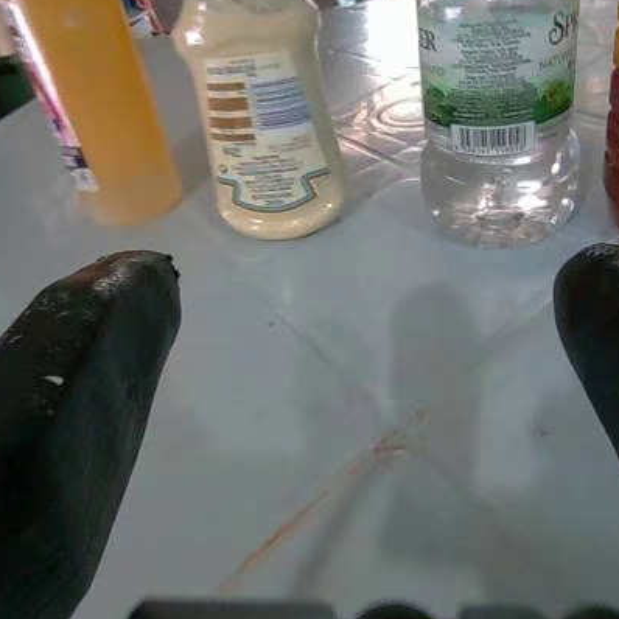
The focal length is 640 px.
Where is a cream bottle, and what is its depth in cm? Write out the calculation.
Location: (254, 78)
Opposite edges: (193, 80), (316, 50)
Size in pixels = √((316 − 193)² + (80 − 50)²) = 127 px
Actual size ≈ 5.1 cm
Depth = focal length × actual size ÷ size in pixels = 640 × 5.1 ÷ 127 = 25.7 cm
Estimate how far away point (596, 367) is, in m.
0.089
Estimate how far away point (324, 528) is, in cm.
16.5
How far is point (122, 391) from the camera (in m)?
0.079
